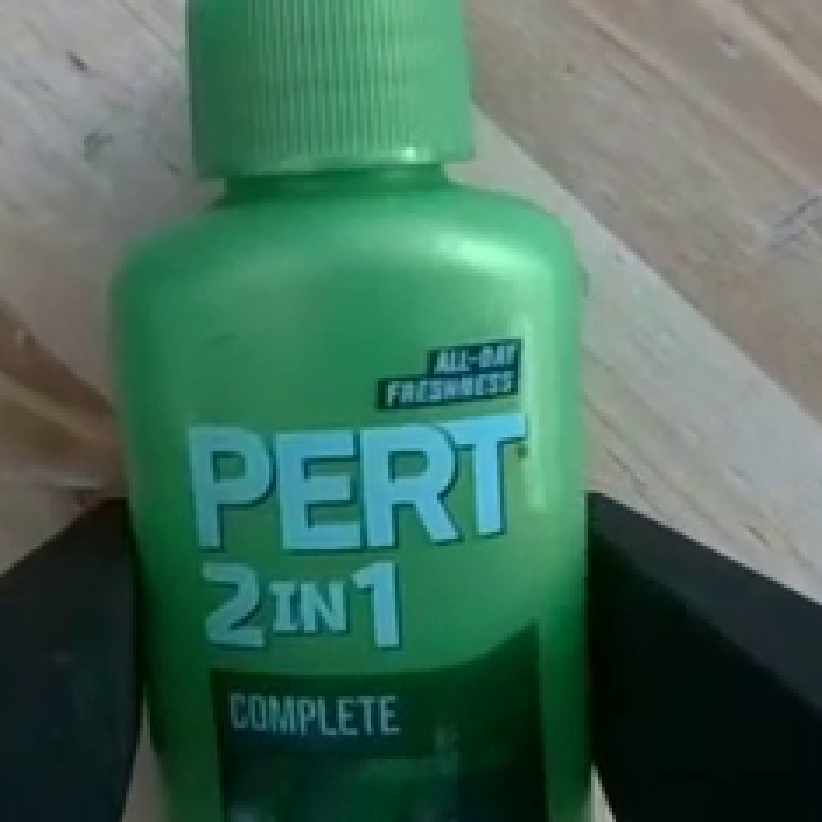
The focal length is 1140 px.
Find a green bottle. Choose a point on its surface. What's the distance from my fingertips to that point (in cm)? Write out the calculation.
Where the fingertips would meet: at (369, 535), depth ≈ 10.9 cm
Green bottle: at (351, 316), depth ≈ 8.2 cm
Ahead = object depth − fingertip depth = 8.2 − 10.9 = -2.7 cm
Right of the fingertips ≈ -0.4 cm
Down from the fingertips ≈ -2.0 cm
Straight-line distance = √(ahead² + right² + down²) = √((-2.7)² + (-0.4)² + (-2.0)²) = 3.4 cm
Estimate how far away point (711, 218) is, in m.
0.105
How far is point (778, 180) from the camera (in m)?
0.104
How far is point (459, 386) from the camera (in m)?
0.083
